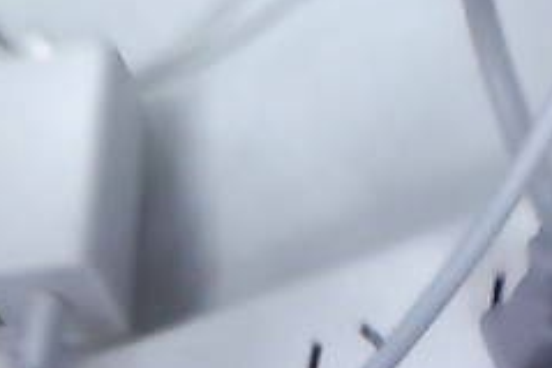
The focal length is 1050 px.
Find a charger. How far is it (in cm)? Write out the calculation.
Pixel: (31, 204)
Opposite edges: (16, 347), (36, 68)
Apparent size = sqrt((36 - 16)^2 + (347 - 68)^2) = 280 px
Physical size ≈ 6.8 cm
Distance = focal length * physical size / apparent size = 1050 * 6.8 / 280 = 25.5 cm
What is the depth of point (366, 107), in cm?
28.5
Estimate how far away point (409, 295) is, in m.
0.23
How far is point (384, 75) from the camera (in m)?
0.29
